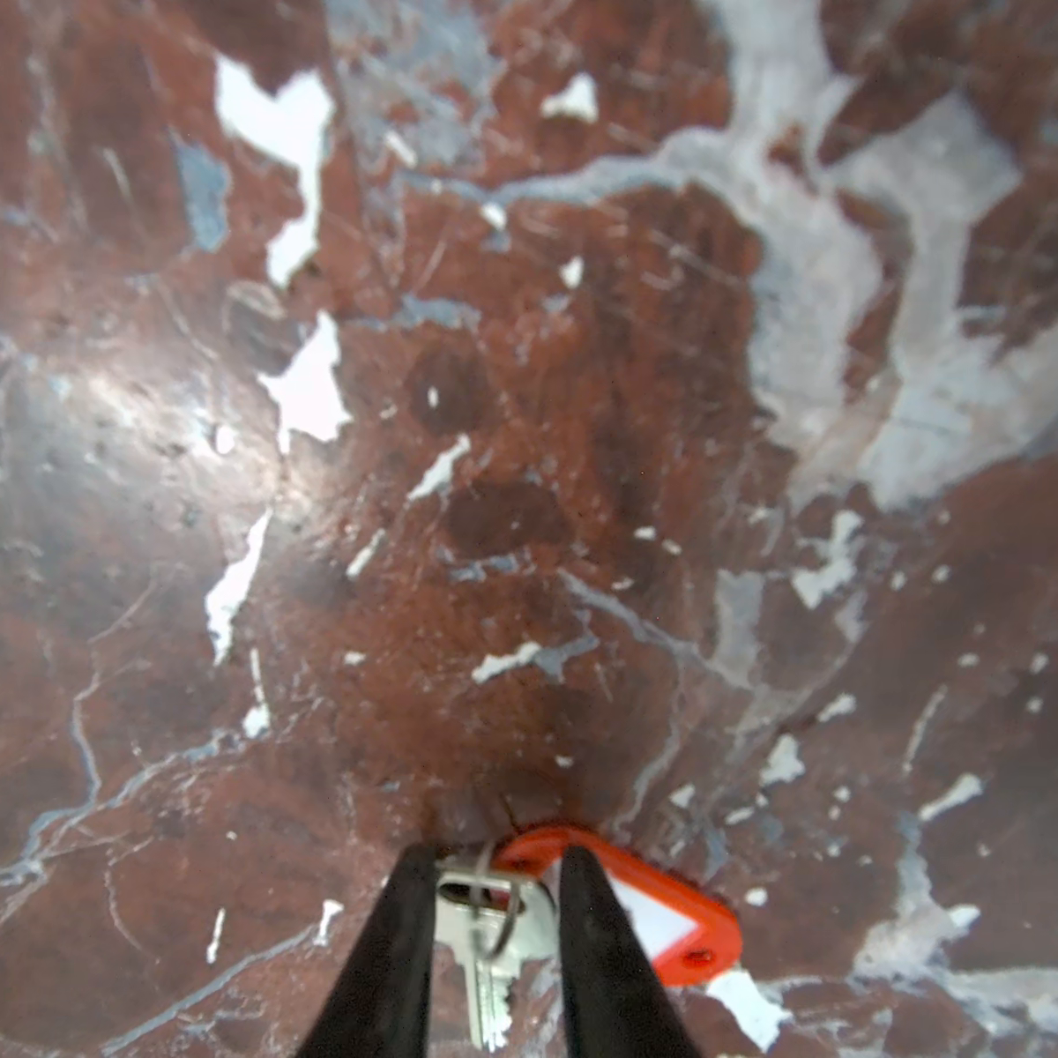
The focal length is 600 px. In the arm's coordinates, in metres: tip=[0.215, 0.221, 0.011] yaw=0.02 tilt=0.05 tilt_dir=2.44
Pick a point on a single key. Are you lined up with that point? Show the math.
Single key: at (489, 915)
Spot straight below the gripper: (483, 864)
Gap right in the image ~ 0.001 m
Gap up in the image ~ -0.010 m
Image right, in the arm's axes = (cos(yaw), sin(yaw)) = (cos(0.02), sin(0.02)) = (1.000, 0.020)
Image up, in the arm's axes = (-sin(yaw), cos(yaw)) = (-0.020, 1.000)
Move = gap right * image right + gap up * image up = 0.001 * (1.000, 0.020) + (-0.010) * (-0.020, 1.000) = (0.001, -0.010) m
New position = tip + move = (0.215, 0.221) + (0.001, -0.010) = (0.216, 0.211) m
Distance to move = sqrt(0.001**2 + (-0.010)**2) = 0.010 m
Lined up (within 0.02 m)? 0.010 < 0.02, so yes
